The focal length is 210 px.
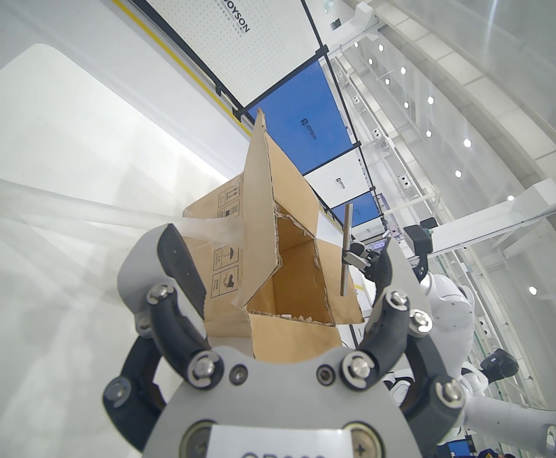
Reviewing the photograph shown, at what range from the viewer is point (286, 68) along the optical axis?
2035 mm

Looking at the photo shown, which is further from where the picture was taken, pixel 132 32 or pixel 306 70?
pixel 306 70

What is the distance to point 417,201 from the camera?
6705 mm

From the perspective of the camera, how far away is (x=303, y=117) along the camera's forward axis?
2526mm

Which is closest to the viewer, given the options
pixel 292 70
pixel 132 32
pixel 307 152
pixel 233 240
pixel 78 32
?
pixel 233 240

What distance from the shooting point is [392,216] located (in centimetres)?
701.0

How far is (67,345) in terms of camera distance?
202mm

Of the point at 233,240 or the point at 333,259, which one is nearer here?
the point at 233,240

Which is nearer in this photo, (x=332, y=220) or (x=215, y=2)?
(x=215, y=2)

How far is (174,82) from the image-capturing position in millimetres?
1586

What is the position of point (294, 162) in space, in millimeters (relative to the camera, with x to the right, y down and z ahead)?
(153, -1001, 3135)

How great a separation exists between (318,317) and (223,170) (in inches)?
60.77

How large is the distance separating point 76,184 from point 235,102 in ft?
7.931

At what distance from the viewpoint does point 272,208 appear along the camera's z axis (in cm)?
18.4

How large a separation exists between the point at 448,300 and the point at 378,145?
7.740 meters

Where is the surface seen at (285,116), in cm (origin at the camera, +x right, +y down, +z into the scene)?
(0.9, -136.0, 248.6)

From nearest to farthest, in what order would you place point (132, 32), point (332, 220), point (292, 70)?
point (132, 32), point (292, 70), point (332, 220)

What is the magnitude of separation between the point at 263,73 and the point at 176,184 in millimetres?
2194

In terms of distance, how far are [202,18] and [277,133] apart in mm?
1324

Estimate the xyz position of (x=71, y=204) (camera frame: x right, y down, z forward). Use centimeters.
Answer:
(-23.8, -2.7, 21.8)

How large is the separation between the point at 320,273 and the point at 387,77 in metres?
9.850

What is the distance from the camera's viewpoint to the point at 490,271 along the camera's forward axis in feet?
22.523

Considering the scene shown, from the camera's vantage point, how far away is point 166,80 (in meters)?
1.500
